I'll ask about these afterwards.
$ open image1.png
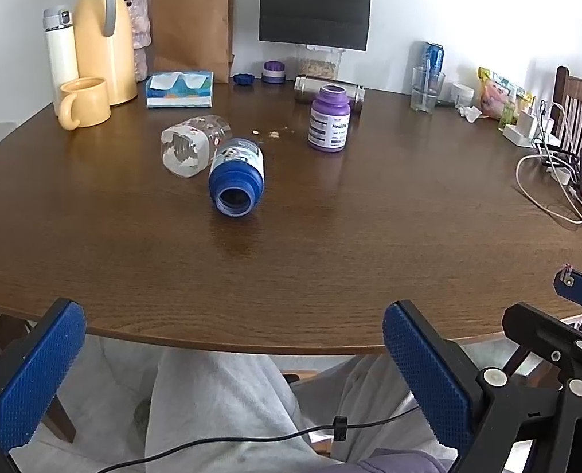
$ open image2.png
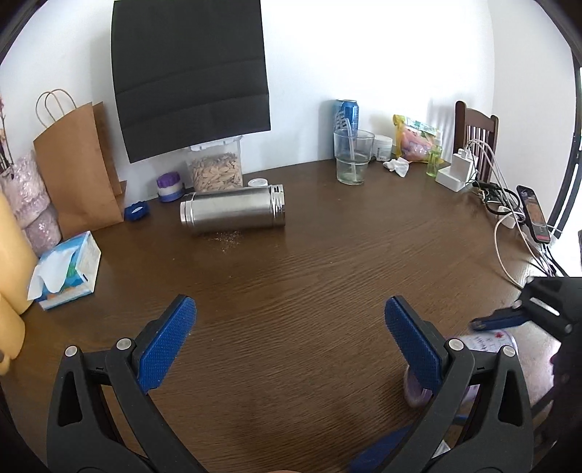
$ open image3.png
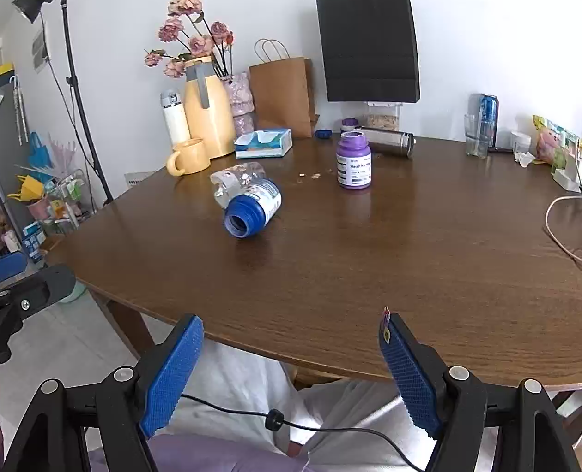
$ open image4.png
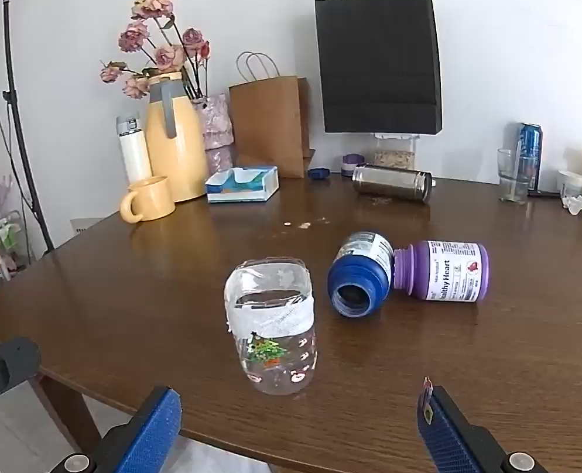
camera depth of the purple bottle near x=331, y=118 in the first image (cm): 55.0
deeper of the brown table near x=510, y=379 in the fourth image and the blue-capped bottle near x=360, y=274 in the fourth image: blue-capped bottle
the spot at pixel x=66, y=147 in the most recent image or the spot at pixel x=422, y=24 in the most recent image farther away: spot at pixel x=66, y=147 in the most recent image
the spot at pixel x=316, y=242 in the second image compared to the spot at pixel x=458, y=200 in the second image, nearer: spot at pixel x=316, y=242 in the second image
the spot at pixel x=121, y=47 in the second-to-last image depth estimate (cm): 104.4
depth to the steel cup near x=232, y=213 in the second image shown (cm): 32.1
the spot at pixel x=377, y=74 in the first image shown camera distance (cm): 95.6
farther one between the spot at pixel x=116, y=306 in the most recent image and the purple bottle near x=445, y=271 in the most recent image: spot at pixel x=116, y=306 in the most recent image
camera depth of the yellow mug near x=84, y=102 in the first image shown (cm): 53.9
